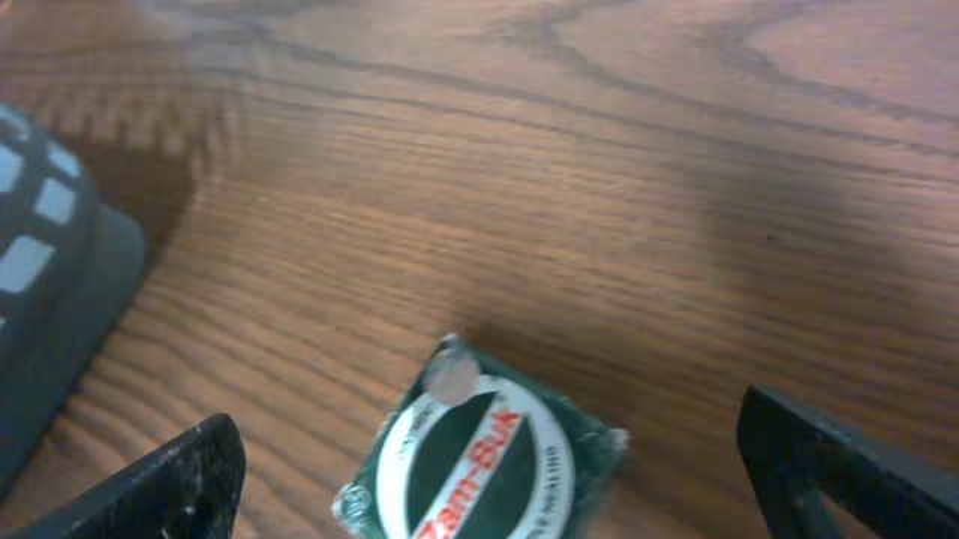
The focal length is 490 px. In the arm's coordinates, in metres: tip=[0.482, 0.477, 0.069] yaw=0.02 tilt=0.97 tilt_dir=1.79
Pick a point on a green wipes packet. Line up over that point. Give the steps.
Green wipes packet: at (495, 458)
Going straight down, the gripper lands at: (518, 472)
Gap right in the picture ~ -0.007 m
Gap up in the picture ~ 0.003 m
Picture right, in the arm's axes = (cos(yaw), sin(yaw)) = (cos(0.02), sin(0.02)) = (1.000, 0.020)
Picture up, in the arm's axes = (-sin(yaw), cos(yaw)) = (-0.020, 1.000)
Move = gap right * picture right + gap up * picture up = -0.007 * (1.000, 0.020) + 0.003 * (-0.020, 1.000) = (-0.007, 0.003) m
Goal = tip + move = (0.482, 0.477) + (-0.007, 0.003) = (0.475, 0.480) m
Distance to move = sqrt((-0.007)**2 + 0.003**2) = 0.008 m
Lined up before the move (within 0.02 m)? 0.008 < 0.02, so yes
